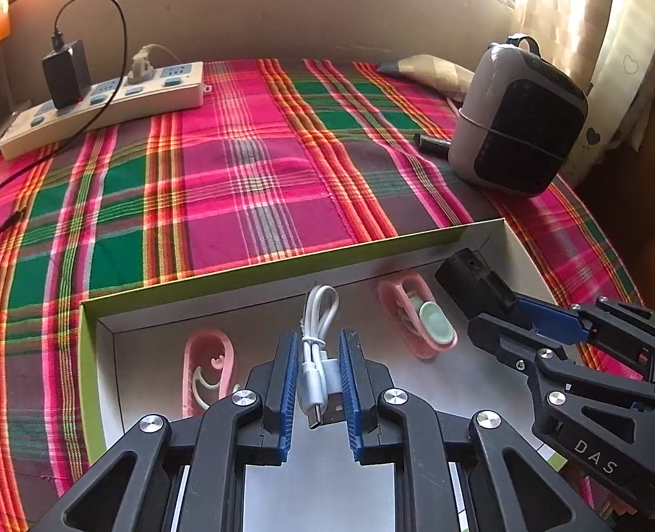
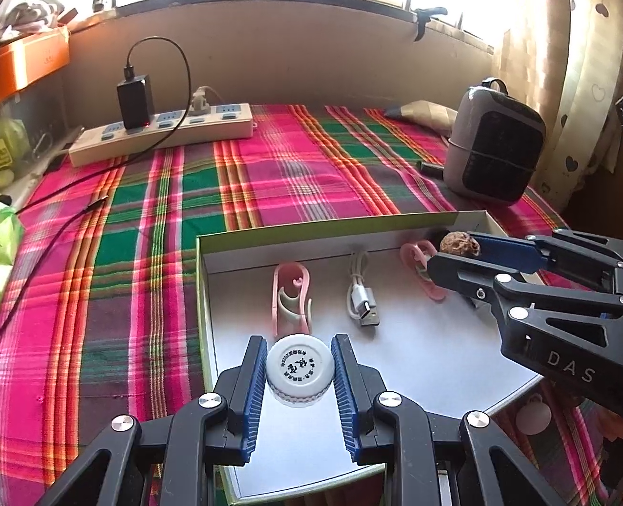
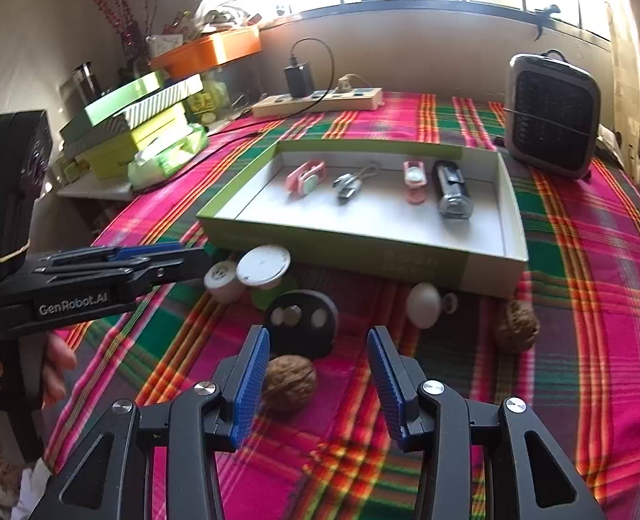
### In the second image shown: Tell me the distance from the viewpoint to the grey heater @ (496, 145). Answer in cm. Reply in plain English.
Depth: 25.4 cm.

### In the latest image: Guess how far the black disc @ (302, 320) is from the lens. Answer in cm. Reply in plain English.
Roughly 15.4 cm from the viewpoint.

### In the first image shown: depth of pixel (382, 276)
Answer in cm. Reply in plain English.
It's about 17.2 cm away.

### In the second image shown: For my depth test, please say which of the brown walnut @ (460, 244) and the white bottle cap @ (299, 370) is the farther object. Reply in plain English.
The more distant is the brown walnut.

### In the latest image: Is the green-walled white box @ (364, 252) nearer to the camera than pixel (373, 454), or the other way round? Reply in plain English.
Closer: pixel (373, 454)

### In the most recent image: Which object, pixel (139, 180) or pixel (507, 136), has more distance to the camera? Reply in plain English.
Pixel (139, 180) is more distant.

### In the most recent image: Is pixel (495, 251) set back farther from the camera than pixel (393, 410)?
Yes

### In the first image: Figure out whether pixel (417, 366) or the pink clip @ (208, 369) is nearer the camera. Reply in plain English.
Looks like the pink clip @ (208, 369).

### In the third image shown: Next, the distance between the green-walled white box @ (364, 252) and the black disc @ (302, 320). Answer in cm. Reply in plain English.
That's roughly 5.7 cm.

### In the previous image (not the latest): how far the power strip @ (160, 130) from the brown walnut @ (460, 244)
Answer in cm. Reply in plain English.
Just about 34.0 cm.

